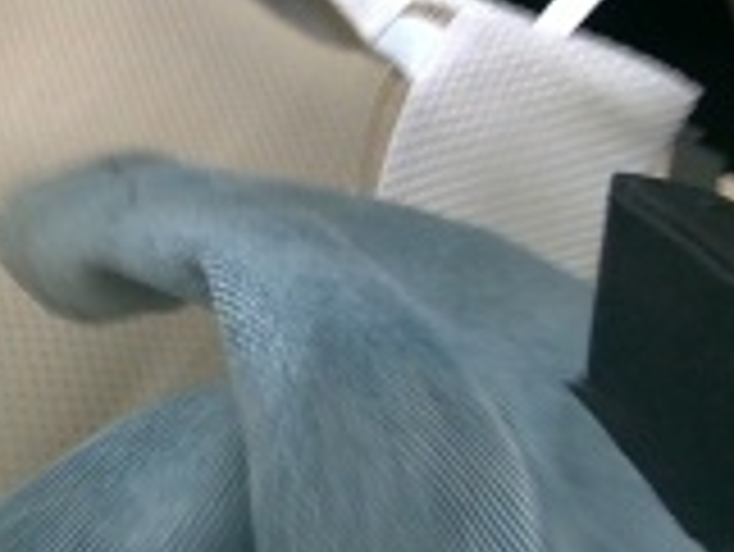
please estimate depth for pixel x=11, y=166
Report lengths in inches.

Close to 11.2 inches.

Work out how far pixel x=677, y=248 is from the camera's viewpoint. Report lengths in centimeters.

The camera is 9.2 centimeters from pixel x=677, y=248.

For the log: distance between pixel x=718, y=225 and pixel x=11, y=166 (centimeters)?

roughly 23.6 centimeters

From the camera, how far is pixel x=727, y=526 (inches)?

Depth: 3.5 inches.

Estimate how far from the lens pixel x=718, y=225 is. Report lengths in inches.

The depth is 3.7 inches.

